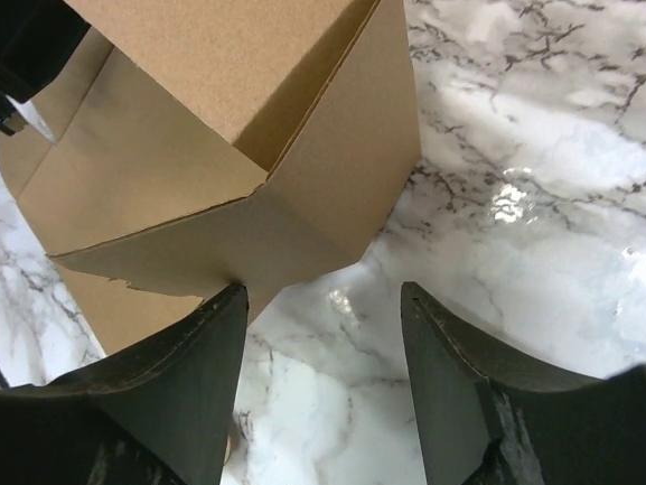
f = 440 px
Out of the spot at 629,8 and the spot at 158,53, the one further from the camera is the spot at 629,8.
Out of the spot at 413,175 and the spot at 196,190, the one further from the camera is the spot at 196,190.
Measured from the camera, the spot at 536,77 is one hundred forty-nine millimetres away.
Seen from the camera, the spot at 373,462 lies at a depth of one hundred seventy millimetres.
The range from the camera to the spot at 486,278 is one hundred fifty-four millimetres.
